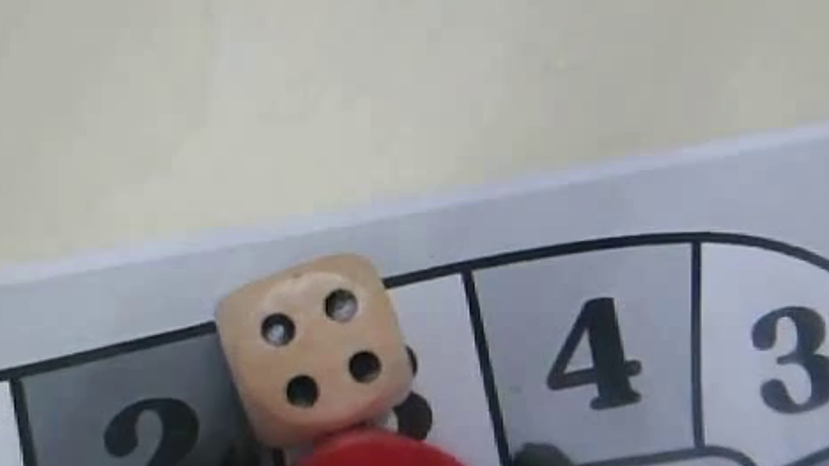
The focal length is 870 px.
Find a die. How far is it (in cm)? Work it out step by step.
Pixel: (314, 346)
Opposite edges: (234, 377), (398, 321)
Apparent size = √((398 - 234)² + (377 - 321)²) = 173 px
True size ≈ 2.9 cm
Depth = focal length · true size / apparent size = 870 · 2.9 / 173 = 14.6 cm
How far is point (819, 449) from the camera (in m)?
0.184
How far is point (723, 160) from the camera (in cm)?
18.8
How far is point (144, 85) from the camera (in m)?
0.176
